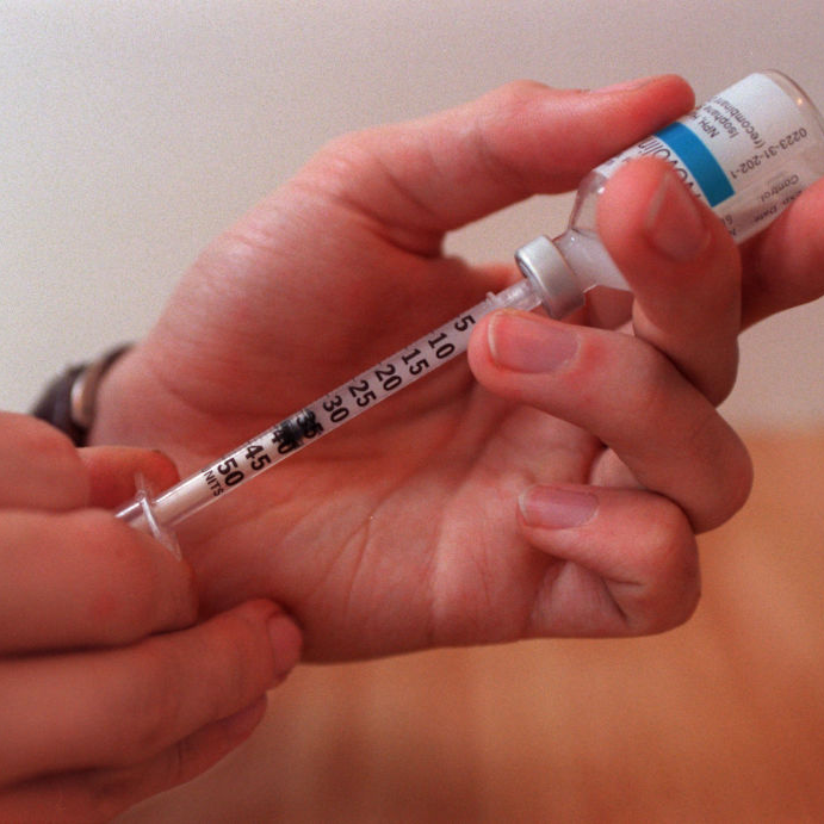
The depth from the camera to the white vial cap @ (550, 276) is 17.0 cm.
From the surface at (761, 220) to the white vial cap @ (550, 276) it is 3.3 cm.
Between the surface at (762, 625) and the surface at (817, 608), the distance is 1.4 cm.
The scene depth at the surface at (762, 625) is 22.3 cm.
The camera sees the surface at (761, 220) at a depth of 15.8 cm.
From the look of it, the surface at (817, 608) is 22.6 cm from the camera.
